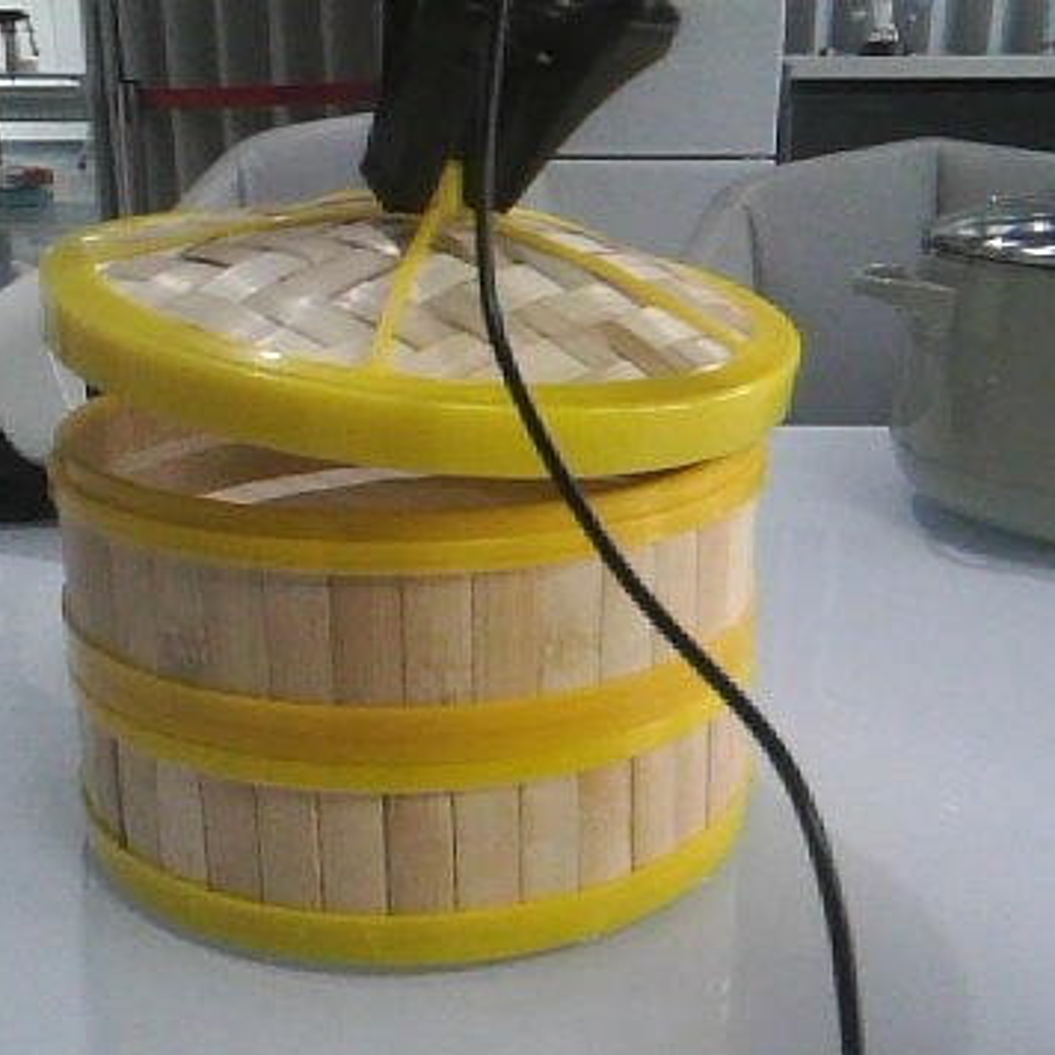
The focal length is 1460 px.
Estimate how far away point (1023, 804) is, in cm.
49.2
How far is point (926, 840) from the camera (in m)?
0.471
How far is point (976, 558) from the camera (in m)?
0.727
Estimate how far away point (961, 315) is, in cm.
69.7
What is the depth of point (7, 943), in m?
0.420
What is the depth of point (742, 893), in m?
0.442
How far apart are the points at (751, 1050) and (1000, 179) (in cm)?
92.8
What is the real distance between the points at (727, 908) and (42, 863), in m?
0.214
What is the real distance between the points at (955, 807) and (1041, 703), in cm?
9.9
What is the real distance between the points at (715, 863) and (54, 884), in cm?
20.5
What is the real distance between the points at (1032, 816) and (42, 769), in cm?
34.4
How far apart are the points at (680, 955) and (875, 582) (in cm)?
32.9
